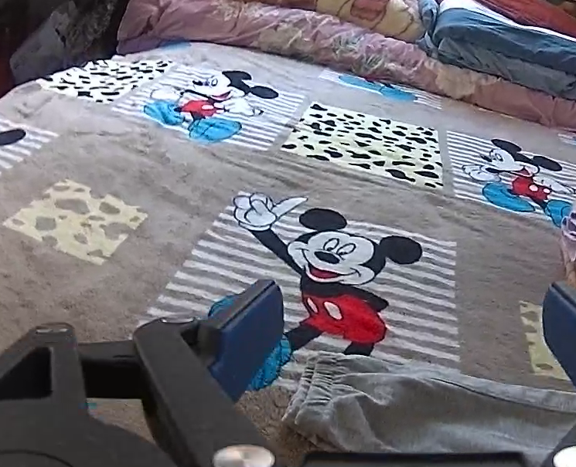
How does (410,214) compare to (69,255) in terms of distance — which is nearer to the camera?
(69,255)

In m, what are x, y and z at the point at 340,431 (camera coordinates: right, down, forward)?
(0.037, 0.161, 0.447)

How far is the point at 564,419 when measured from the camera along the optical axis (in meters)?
0.47

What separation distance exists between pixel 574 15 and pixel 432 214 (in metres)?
1.34

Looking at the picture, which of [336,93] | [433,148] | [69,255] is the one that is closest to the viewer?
[69,255]

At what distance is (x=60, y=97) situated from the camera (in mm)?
981

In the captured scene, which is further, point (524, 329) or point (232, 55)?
point (232, 55)

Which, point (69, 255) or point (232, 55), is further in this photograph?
point (232, 55)

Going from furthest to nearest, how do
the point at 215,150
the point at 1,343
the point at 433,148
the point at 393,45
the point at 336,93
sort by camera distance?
the point at 393,45 > the point at 336,93 > the point at 433,148 > the point at 215,150 > the point at 1,343

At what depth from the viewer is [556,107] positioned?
136.3cm

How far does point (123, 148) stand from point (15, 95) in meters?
0.29

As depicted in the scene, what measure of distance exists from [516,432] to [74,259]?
0.47 m

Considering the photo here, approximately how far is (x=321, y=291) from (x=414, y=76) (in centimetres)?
94.9

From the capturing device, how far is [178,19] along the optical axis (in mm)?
1503

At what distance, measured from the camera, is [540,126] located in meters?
1.33

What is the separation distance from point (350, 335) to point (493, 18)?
122.4 centimetres

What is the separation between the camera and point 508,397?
0.50 m

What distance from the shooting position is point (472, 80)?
139.2cm

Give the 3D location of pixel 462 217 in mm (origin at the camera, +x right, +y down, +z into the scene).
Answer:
(254, -22, 817)

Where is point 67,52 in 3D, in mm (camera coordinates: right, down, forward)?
(-762, -568, 1770)

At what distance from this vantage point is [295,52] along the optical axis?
1.44 metres

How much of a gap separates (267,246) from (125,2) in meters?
1.40

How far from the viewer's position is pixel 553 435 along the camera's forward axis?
45.1 cm
